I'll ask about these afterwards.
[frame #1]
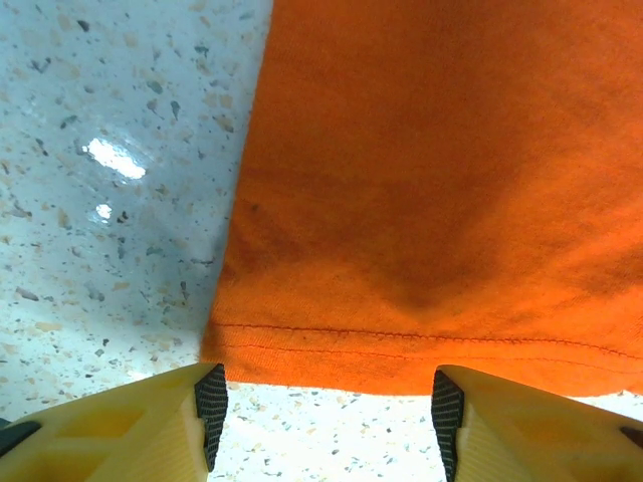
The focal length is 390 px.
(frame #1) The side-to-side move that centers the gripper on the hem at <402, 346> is 2.1 centimeters right.
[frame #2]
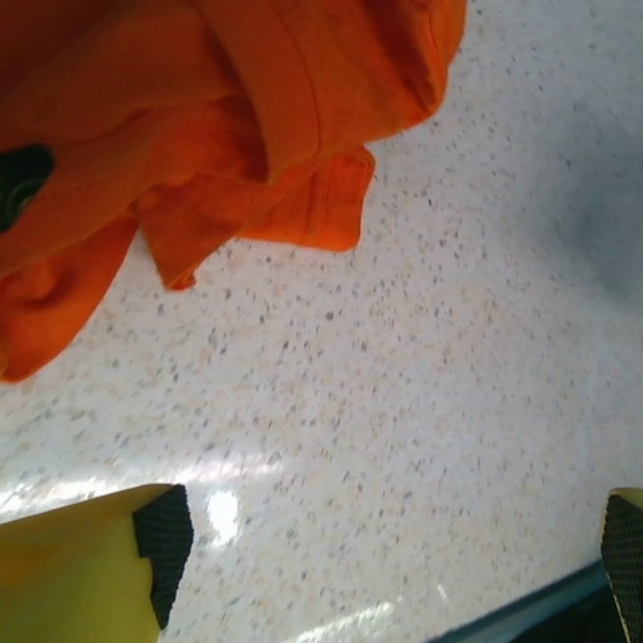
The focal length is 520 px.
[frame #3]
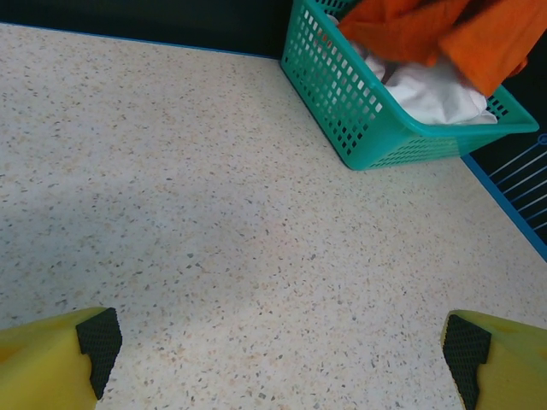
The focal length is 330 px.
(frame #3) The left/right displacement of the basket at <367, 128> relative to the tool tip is 9.1 centimeters right.
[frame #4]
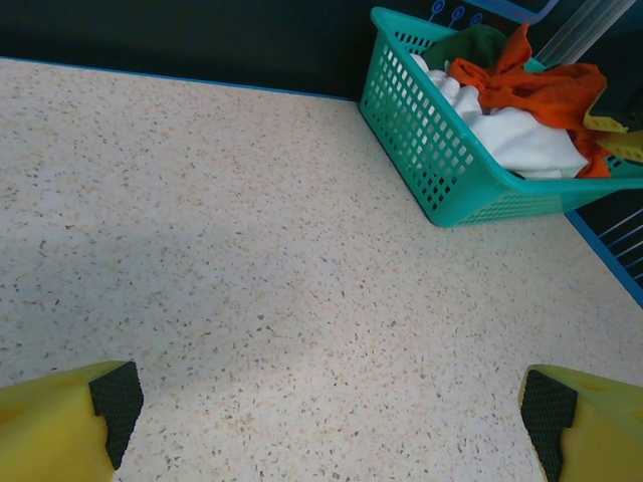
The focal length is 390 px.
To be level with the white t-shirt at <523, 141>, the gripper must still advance 32.2 centimeters.
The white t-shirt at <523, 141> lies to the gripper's right.
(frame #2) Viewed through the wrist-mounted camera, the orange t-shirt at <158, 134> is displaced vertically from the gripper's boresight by 5.5 centimeters up.
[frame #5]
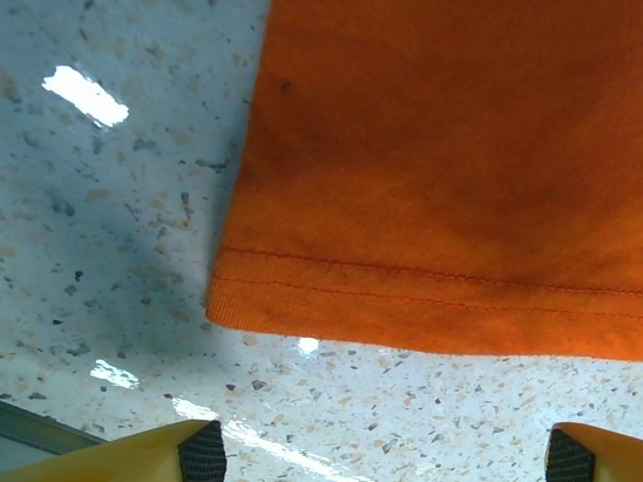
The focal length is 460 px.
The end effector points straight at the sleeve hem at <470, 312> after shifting 2.0 centimeters right and 1.7 centimeters up.
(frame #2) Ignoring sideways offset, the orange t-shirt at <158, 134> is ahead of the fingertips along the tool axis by 6.9 centimeters.
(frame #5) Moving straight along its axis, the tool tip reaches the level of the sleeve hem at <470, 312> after 2.4 centimeters.
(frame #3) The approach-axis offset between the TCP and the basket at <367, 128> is 27.5 centimeters.
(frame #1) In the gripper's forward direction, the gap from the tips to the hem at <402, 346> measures 1.8 centimeters.
